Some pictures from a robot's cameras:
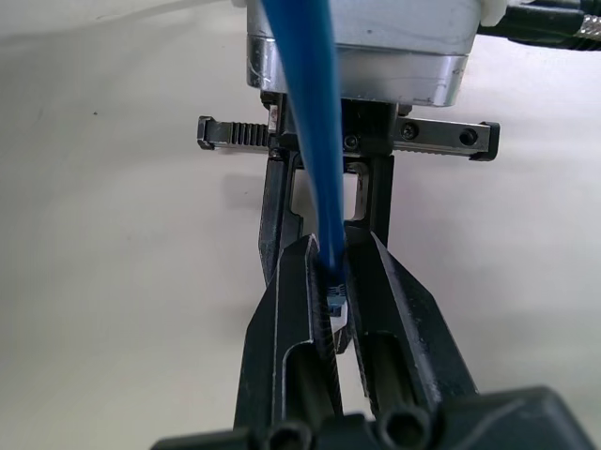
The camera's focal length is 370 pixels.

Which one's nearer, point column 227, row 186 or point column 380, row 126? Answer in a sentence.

Point column 380, row 126 sits closer.

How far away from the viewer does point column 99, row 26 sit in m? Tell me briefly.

Estimated at 0.202 meters.

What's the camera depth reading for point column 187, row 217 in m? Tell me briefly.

Around 0.171 meters.

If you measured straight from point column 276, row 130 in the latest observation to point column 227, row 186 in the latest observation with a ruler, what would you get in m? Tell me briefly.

Roughly 0.061 meters.

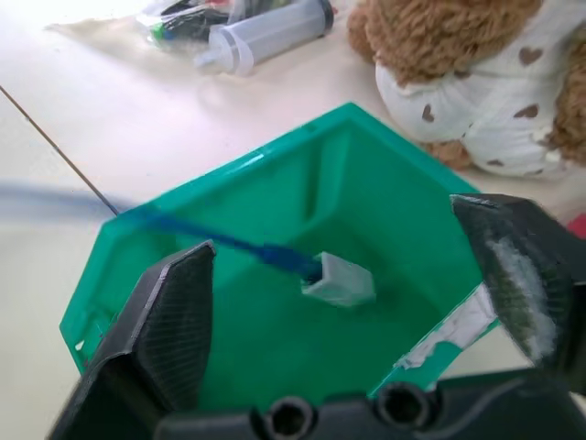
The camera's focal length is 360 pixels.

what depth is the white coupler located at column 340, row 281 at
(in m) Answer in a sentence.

That's 0.183 meters.

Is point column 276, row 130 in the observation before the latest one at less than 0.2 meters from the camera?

Yep.

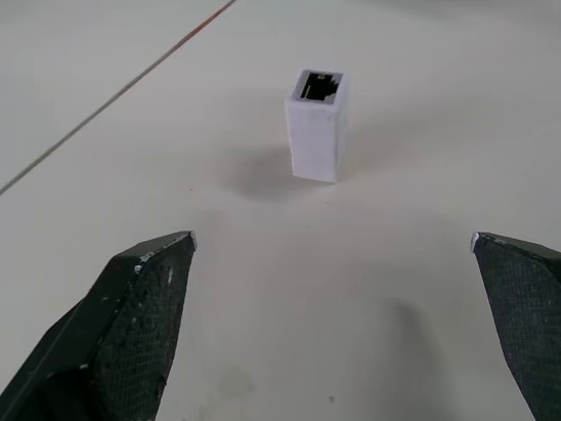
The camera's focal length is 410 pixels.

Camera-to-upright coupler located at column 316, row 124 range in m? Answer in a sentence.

It's about 0.125 meters away.

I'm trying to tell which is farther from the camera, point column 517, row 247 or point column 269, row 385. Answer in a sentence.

The more distant is point column 269, row 385.

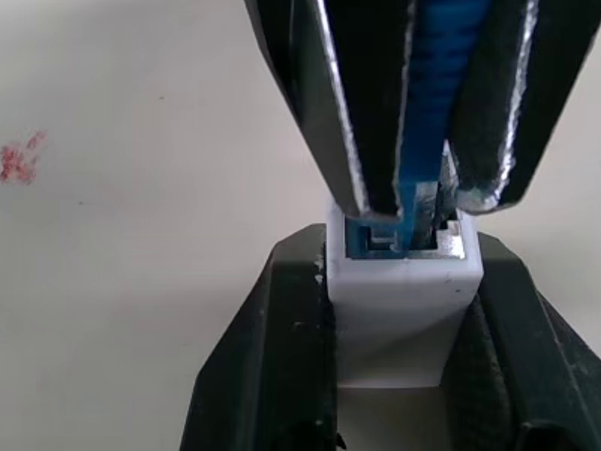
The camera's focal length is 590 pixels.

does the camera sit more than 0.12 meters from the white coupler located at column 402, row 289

Nope.

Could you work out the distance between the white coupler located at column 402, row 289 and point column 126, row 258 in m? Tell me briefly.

Looks like 0.060 meters.

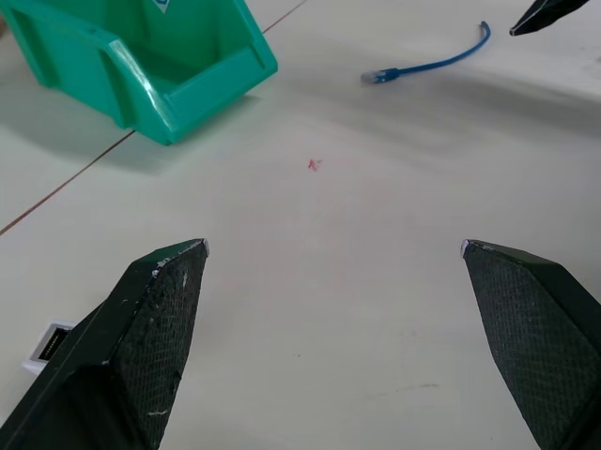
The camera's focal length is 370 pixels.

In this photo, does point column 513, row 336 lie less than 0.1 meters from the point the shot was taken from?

Yep.

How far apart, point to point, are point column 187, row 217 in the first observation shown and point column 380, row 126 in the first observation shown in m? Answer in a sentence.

They're about 0.098 meters apart.

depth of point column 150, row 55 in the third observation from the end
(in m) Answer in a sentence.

It's about 0.209 meters away.

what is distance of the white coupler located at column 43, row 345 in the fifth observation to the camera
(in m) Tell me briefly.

Roughly 0.152 meters.

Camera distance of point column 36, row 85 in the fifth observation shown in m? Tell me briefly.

Roughly 0.304 meters from the viewpoint.

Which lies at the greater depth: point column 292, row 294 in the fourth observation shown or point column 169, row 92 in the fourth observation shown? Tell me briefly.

point column 169, row 92 in the fourth observation shown

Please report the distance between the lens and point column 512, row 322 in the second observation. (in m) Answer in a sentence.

Its depth is about 0.078 meters.

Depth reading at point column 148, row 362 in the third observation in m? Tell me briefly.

Maybe 0.076 meters.

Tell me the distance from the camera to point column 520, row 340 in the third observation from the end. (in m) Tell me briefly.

0.079 meters, roughly.

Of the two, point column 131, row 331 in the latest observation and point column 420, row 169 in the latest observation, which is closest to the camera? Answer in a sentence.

Point column 131, row 331 in the latest observation is in front.

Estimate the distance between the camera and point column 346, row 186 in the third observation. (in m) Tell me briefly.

0.145 meters.

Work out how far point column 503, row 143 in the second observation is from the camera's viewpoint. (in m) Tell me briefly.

Approximately 0.232 meters.

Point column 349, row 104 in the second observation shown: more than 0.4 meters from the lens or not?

Nope.

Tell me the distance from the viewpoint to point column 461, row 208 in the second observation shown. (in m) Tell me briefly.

About 0.098 meters.

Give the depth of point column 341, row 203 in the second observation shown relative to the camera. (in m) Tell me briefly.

Looks like 0.230 meters.

